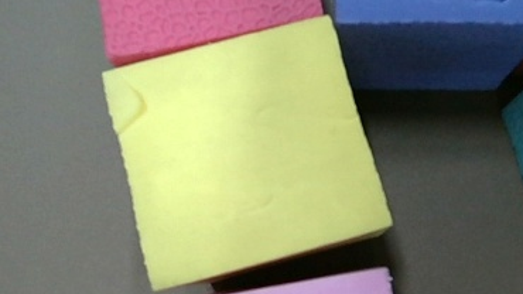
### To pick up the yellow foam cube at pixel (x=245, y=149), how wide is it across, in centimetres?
Around 6.1 centimeters.

